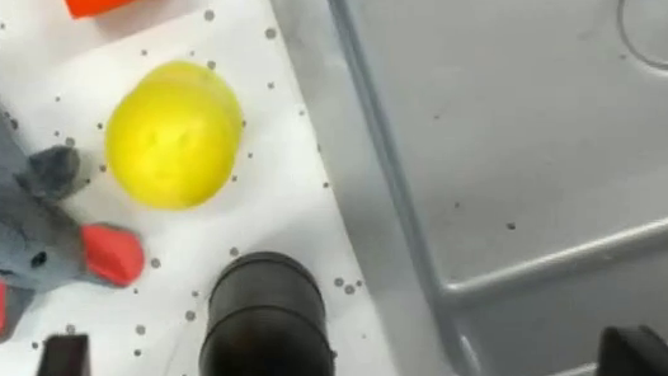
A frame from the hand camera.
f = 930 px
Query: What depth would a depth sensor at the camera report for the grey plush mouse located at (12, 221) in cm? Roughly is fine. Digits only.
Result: 23
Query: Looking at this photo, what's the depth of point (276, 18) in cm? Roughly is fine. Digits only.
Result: 26
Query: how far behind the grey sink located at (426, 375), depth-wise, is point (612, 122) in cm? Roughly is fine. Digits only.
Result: 6
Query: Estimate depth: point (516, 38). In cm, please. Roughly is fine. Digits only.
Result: 34
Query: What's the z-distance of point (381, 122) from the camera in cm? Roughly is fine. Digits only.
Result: 34
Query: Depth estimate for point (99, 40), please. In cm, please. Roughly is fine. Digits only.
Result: 26
